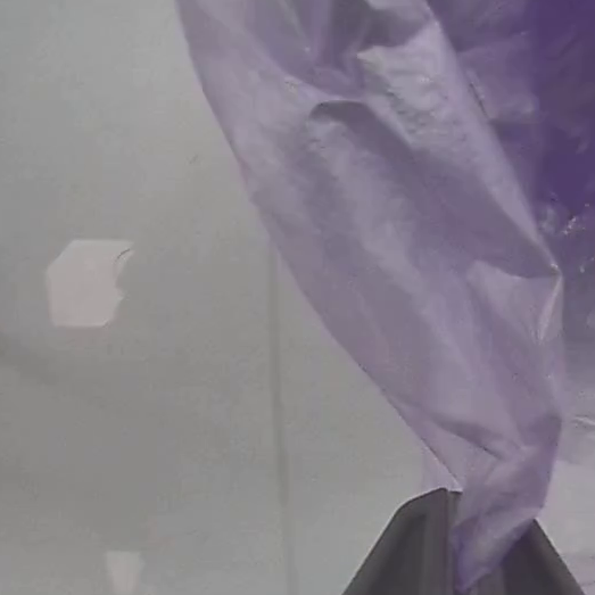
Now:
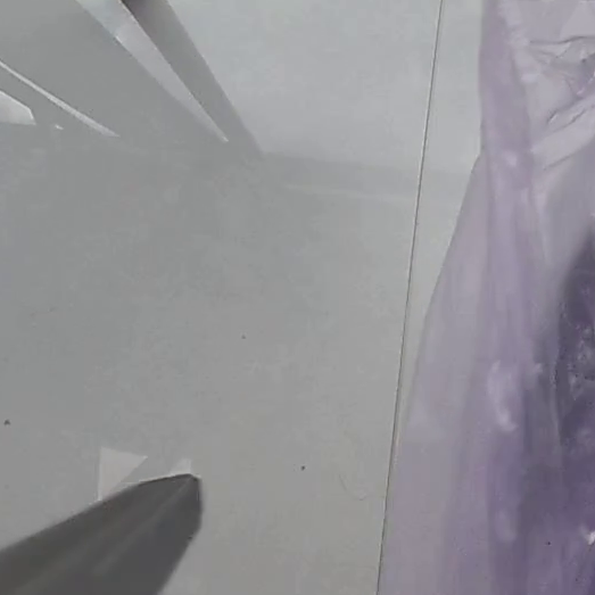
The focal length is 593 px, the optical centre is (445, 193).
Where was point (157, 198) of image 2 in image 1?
out of view
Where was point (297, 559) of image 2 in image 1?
[208, 269]
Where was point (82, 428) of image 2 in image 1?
[5, 179]
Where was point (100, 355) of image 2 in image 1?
[13, 108]
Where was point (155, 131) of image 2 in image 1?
out of view
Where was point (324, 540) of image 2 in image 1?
[230, 250]
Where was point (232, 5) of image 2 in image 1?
out of view
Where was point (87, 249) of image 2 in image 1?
out of view
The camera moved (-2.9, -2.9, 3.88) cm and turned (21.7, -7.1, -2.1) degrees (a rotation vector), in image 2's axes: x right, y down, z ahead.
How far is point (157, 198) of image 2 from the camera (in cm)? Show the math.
In image 1: out of view, so can't triangulate
Depth by eye ~ 33.5 cm
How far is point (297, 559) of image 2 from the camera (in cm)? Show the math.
In image 1: (208, 269)
Lens distortion: too large to triangulate
Depth by eye ~ 30.4 cm
